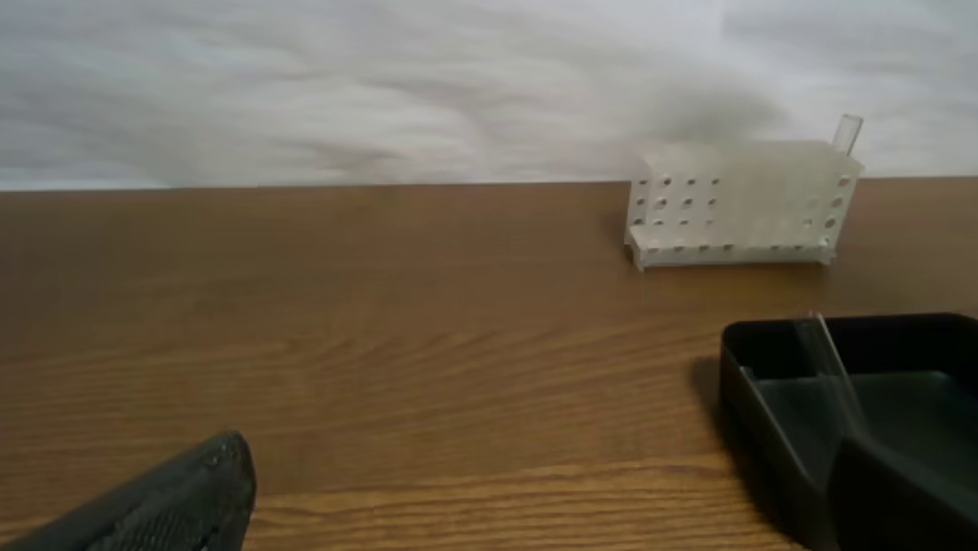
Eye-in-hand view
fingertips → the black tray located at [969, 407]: 39.0 centimeters
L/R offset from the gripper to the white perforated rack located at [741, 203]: right by 14.3 centimeters
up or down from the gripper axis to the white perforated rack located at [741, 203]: down
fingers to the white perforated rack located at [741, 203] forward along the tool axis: 39.1 centimeters
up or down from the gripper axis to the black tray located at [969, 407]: down
